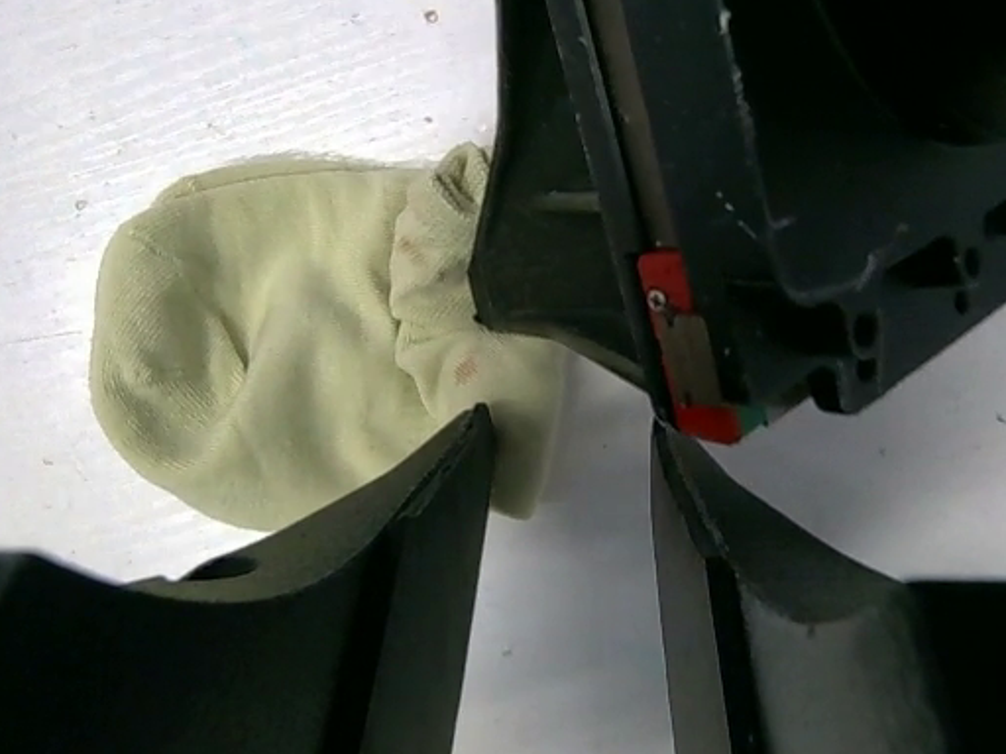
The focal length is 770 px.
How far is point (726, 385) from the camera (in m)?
0.07
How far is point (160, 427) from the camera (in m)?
0.15
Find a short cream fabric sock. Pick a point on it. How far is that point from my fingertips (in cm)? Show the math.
Where the fingertips would meet: at (569, 430), depth ≈ 14.9 cm
Short cream fabric sock: at (285, 338), depth ≈ 16.0 cm
Forward = object depth - fingertip depth = 16.0 - 14.9 = 1.1 cm
Right of the fingertips ≈ -6.0 cm
Down from the fingertips ≈ -1.8 cm
Distance = √(forward² + right² + down²) = √(1.1² + (-6.0)² + (-1.8)²) = 6.4 cm
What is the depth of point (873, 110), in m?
0.07
